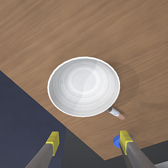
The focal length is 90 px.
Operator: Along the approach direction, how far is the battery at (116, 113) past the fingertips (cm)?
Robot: 18.7 cm
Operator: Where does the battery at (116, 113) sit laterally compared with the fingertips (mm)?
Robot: right: 96 mm
